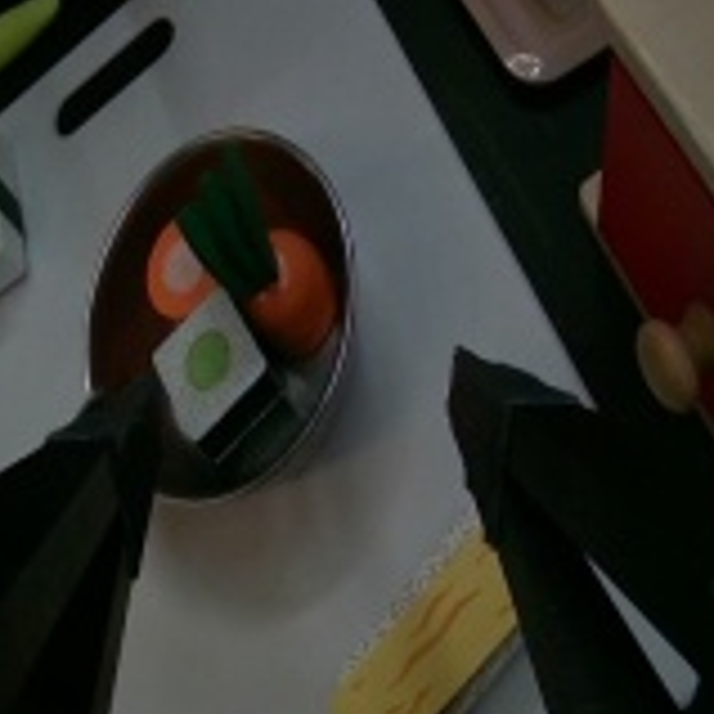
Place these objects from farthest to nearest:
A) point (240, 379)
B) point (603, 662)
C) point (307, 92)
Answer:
point (307, 92) → point (240, 379) → point (603, 662)

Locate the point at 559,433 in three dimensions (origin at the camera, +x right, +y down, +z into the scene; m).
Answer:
(0.030, 0.008, 0.110)

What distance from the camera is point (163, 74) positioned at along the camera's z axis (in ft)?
1.278

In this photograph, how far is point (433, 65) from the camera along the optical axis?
0.345 metres

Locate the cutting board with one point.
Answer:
(460, 482)

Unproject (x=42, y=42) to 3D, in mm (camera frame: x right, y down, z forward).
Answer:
(-201, -151, 425)

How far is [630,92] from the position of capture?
211 millimetres

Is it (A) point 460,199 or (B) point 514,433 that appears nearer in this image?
(B) point 514,433

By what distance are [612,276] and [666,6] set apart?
110 millimetres

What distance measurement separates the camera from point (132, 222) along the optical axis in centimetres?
31.0

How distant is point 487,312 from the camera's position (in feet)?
1.001

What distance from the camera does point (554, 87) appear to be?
32.5 cm

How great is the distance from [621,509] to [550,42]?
10.57 inches

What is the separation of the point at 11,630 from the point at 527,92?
30.2 cm

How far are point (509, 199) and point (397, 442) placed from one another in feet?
0.310

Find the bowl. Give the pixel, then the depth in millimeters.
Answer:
(123, 312), 308 millimeters

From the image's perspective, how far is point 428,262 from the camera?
1.042 feet

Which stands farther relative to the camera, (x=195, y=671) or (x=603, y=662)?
(x=195, y=671)

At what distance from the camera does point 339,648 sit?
281 millimetres
